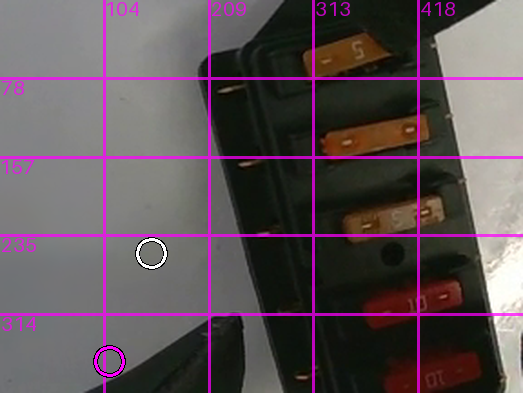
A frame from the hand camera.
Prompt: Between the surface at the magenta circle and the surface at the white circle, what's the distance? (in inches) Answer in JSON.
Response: {"estimate_in": 1.0}

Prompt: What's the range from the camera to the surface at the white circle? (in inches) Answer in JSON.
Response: {"estimate_in": 6.5}

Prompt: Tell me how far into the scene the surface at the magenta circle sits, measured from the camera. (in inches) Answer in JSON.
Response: {"estimate_in": 6.5}

